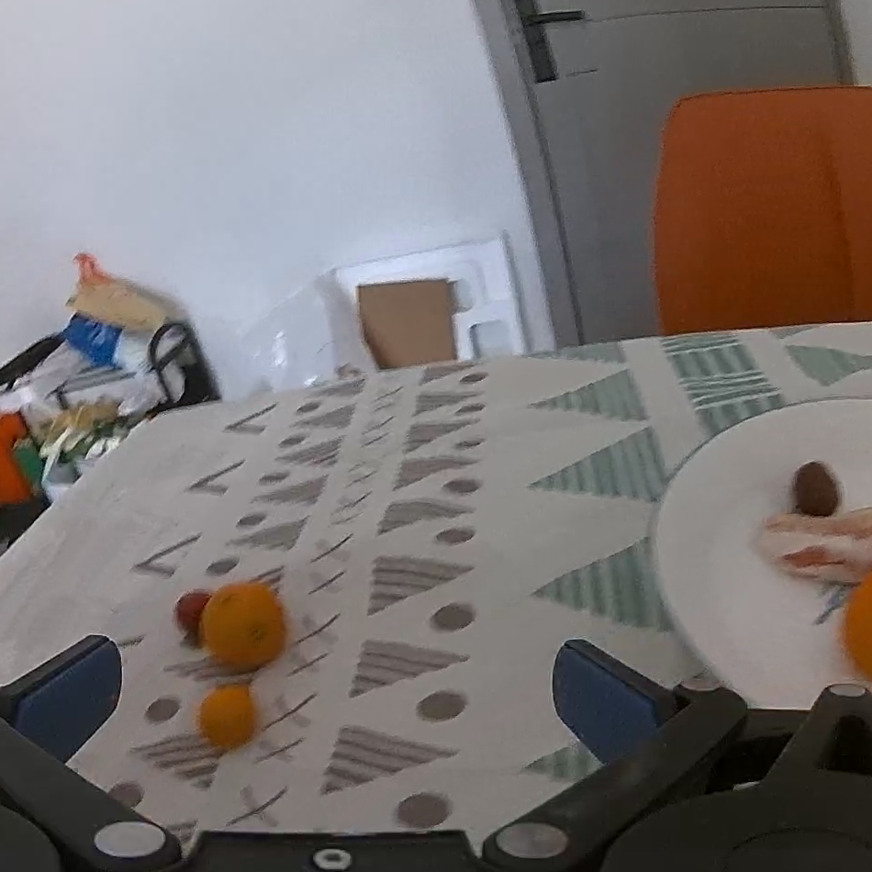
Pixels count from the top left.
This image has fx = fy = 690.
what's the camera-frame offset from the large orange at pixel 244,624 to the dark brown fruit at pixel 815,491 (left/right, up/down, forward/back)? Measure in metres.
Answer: 0.247 m to the right, 0.057 m up and 0.043 m back.
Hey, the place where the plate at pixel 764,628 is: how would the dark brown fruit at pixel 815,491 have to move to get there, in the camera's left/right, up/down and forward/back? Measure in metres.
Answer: 0.048 m to the left, 0.051 m down and 0.028 m back.
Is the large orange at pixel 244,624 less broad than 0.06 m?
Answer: Yes.
